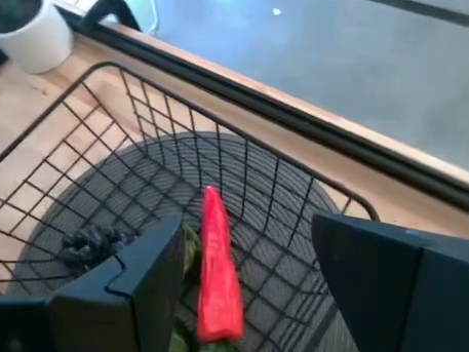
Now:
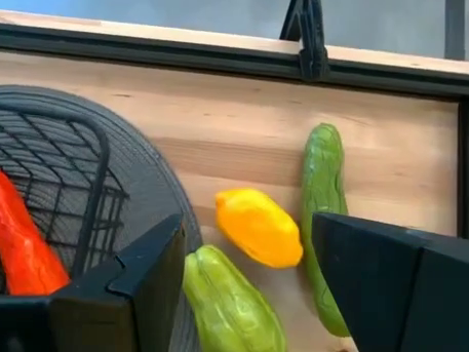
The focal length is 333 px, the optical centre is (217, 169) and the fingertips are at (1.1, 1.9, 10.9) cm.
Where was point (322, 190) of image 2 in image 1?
out of view
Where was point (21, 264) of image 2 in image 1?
[218, 289]
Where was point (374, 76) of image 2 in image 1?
out of view
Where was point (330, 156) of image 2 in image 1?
out of view
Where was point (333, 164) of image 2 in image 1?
out of view
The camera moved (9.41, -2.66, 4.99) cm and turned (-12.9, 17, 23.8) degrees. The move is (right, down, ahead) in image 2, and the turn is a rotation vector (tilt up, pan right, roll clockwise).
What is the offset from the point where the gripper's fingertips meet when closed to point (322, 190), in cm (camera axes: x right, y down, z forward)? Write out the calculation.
Same point in image 1: out of view, so can't triangulate
Estimated depth ≈ 26.4 cm
Right of the camera = (x - centre x) * depth / focal length = (322 - 217) * 26.4 / 333 = 8.3 cm
Down from the camera = (y - centre y) * depth / focal length = (190 - 169) * 26.4 / 333 = 1.7 cm
Offset = (right, down, depth) - fingertips = (8.3, 1.7, 26.4) - (1.1, 1.9, 10.9) = (7.2, -0.2, 15.5) cm
Between the fingers? no
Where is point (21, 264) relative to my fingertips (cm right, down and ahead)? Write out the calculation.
Same point in image 1: (218, 289)
Lens distortion: small
With the camera's turn undone = (218, 289) rotated by (12.9, -17, -23.8) degrees = (154, 223)
Disparity in x = 154 - 21 = 133 px
Pixels from centre = 154 - 217 = -63 px
Depth = (focal length * move right - pixels from centre * move ahead) / disparity = (333 * 9.41 - (-63) * 4.99) / 133 = (3133.53 - (-314.37)) / 133 = 3447.9 / 133 = 25.9 cm
Right of the camera ≈ -15.5 cm
Down from the camera ≈ 7.5 cm
Offset = (right, down, depth) - fingertips = (-15.5, 7.5, 25.9) - (1.1, 1.9, 10.9) = (-16.6, 5.6, 15.0) cm
Between the fingers? no
